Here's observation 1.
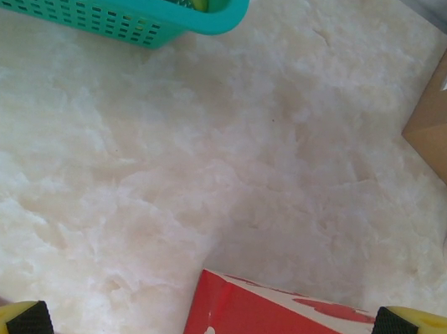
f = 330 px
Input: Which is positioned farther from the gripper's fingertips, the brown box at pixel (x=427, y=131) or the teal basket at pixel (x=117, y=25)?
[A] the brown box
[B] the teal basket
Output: [A]
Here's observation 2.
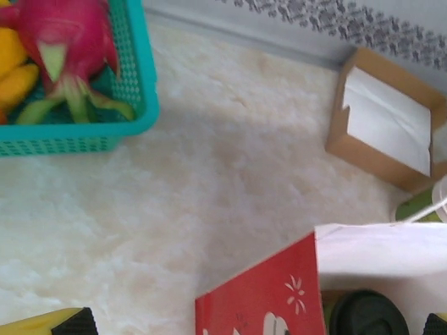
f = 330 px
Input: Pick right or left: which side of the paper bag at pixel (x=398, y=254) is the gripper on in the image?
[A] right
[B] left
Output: [B]
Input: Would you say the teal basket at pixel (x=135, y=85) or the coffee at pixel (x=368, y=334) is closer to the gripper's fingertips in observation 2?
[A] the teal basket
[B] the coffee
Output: [B]
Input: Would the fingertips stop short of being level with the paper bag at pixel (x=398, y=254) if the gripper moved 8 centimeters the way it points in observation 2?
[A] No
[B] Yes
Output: [B]
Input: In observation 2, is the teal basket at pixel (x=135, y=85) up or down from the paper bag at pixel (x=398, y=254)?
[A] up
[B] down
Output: [A]
